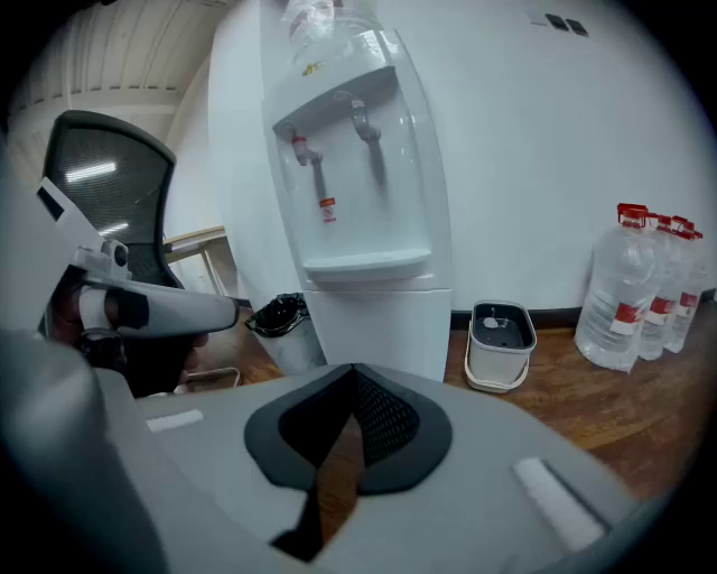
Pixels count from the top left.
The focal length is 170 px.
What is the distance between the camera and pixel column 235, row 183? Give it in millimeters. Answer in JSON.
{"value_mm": 589}
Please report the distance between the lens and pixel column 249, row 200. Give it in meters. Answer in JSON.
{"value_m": 0.584}
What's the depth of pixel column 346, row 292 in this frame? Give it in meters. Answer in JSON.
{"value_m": 0.309}
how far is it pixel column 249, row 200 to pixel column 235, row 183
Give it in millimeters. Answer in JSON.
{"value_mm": 142}
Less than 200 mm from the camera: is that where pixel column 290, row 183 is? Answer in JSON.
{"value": false}
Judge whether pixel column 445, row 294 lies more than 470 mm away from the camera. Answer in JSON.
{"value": false}
